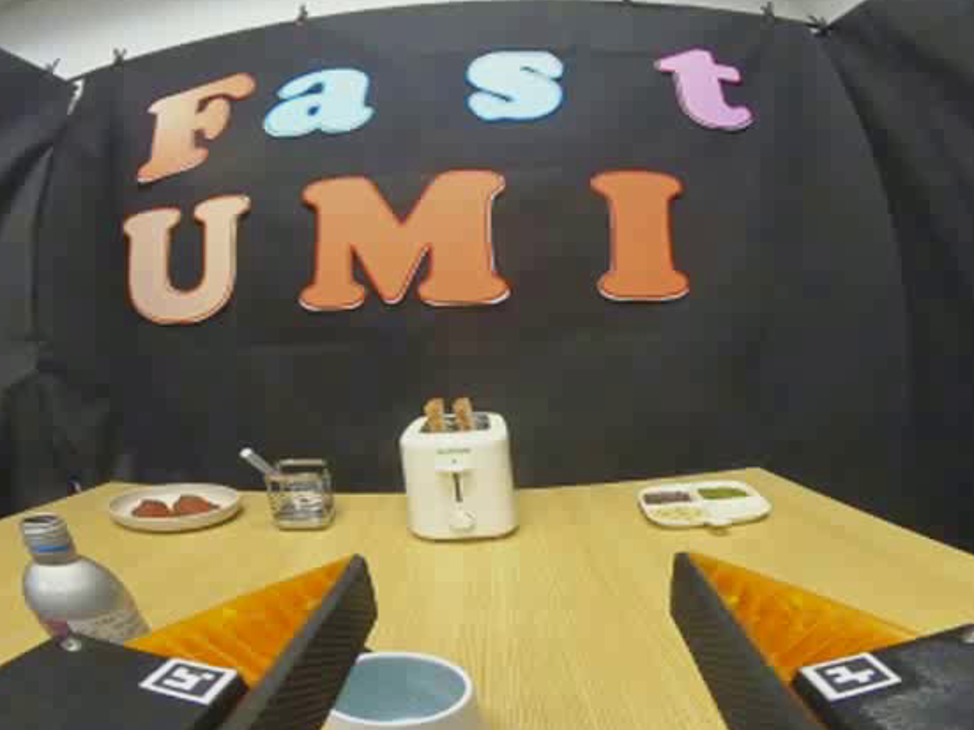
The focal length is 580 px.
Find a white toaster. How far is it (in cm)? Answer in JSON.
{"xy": [458, 476], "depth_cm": 62.6}
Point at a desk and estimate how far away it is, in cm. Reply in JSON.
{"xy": [580, 660], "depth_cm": 35.4}
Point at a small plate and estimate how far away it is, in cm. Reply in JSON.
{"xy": [174, 508], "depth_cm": 73.3}
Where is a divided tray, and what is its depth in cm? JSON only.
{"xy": [704, 502], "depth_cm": 66.6}
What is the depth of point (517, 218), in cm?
89.7
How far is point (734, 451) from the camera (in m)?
0.889
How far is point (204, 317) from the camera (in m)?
0.910
